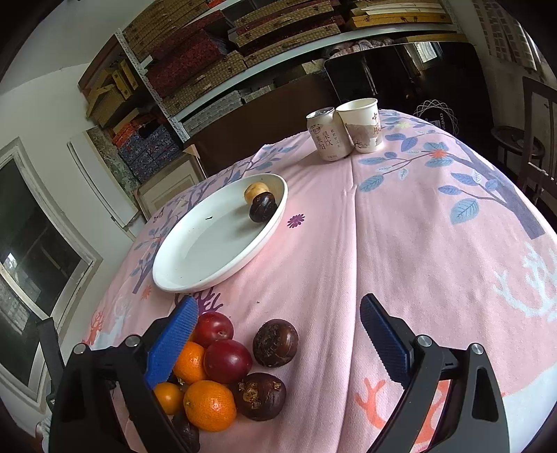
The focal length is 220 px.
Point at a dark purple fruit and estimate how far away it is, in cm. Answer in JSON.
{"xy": [264, 206], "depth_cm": 27.1}
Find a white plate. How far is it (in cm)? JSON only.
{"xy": [215, 239], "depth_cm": 34.1}
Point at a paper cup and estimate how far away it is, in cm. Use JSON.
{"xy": [360, 114], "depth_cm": 27.1}
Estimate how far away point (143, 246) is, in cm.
51.7
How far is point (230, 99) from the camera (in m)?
1.007
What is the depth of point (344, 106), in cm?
31.4
